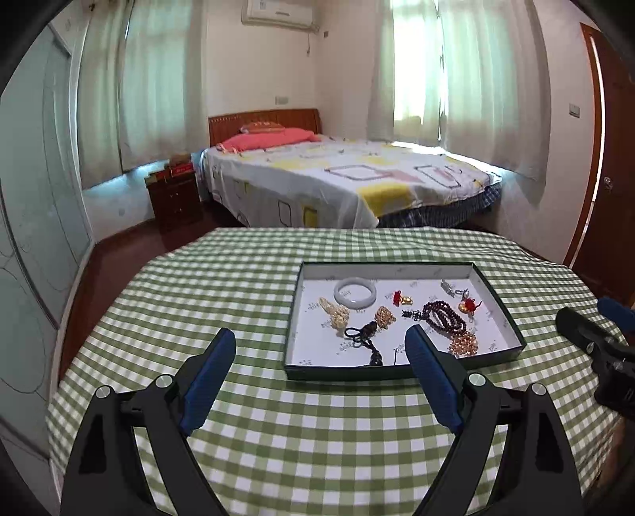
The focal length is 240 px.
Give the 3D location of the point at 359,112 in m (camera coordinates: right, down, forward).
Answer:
(0.406, -1.600, 2.164)

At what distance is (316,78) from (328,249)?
2.957m

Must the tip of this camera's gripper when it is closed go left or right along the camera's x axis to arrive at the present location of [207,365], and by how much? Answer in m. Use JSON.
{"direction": "left", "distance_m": 0.045}

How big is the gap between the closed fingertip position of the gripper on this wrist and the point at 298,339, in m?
0.207

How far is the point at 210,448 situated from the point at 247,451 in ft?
0.142

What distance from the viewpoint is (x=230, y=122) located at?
206.4cm

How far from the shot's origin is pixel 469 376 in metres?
0.070

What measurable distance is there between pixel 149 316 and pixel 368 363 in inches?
14.84

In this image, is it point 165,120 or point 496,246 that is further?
point 165,120

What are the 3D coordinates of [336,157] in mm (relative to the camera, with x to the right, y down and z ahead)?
(83, -584, 1219)

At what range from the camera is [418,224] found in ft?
2.728

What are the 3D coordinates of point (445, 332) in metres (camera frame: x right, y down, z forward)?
(0.184, 0.099, 0.319)

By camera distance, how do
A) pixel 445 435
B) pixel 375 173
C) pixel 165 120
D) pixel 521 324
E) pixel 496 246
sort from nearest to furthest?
pixel 445 435 < pixel 521 324 < pixel 496 246 < pixel 375 173 < pixel 165 120

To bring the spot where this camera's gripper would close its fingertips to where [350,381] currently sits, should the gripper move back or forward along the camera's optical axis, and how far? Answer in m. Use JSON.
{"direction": "forward", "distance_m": 0.138}

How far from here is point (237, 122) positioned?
2.109 meters

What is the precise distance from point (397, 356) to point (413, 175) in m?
0.902

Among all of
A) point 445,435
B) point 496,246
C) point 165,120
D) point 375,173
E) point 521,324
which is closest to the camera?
point 445,435

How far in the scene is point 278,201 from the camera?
1.010 metres

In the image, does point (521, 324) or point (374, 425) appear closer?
point (374, 425)

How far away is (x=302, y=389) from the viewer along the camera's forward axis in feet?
0.855

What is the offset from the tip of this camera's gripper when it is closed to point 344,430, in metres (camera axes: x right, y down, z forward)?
(0.025, 0.140, 0.085)

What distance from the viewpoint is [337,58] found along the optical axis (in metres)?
2.009

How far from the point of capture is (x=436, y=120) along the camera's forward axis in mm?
1538

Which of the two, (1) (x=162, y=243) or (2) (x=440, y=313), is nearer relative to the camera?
(2) (x=440, y=313)

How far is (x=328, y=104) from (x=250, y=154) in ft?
4.881

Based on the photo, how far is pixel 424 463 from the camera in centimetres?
17.1

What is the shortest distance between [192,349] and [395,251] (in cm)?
42.6
